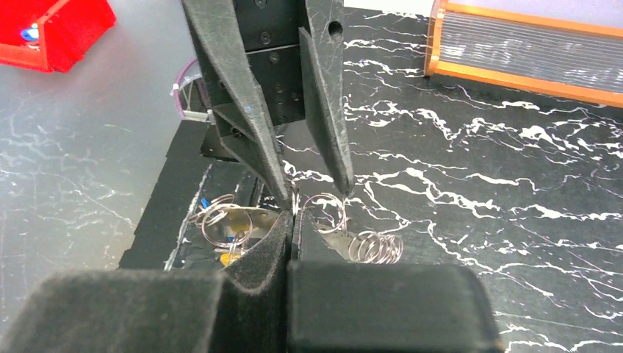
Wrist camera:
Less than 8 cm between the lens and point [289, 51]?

No

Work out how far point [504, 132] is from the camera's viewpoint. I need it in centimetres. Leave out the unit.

43.9

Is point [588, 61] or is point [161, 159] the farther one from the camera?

point [588, 61]

